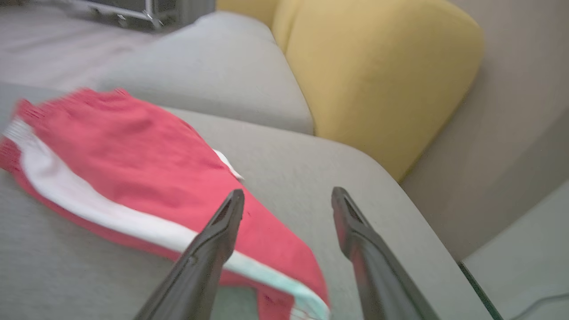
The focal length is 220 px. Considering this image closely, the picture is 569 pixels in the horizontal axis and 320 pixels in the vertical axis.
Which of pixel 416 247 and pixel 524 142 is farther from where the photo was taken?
pixel 524 142

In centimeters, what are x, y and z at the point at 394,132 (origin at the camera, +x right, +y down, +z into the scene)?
(28.9, -12.0, 57.7)

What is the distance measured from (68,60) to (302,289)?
1.819 metres

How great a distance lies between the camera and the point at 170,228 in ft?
0.492

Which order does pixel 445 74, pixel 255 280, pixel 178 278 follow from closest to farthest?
pixel 178 278 < pixel 255 280 < pixel 445 74

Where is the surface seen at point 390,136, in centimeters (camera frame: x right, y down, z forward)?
(28.2, -11.2, 58.2)

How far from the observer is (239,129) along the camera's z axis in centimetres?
38.0

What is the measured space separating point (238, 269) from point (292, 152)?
0.243m

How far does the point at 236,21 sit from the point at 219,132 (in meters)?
1.825

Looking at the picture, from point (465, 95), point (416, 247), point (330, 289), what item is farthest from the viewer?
point (465, 95)

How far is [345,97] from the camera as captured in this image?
55.5 centimetres

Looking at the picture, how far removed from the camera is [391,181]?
42.1cm

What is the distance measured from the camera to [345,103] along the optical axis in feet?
1.839

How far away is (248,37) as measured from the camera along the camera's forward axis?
1199 millimetres

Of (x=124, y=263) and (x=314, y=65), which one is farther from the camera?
(x=314, y=65)

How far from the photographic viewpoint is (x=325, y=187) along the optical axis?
31.2cm

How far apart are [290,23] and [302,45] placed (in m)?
0.521

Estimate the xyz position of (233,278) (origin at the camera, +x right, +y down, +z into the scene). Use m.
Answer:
(-0.040, 0.077, 0.168)

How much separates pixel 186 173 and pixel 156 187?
0.033 m

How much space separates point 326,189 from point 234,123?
0.674 feet

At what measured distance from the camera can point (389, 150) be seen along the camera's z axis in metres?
0.613

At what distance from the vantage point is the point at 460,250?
0.561 metres

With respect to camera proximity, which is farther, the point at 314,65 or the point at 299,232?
the point at 314,65
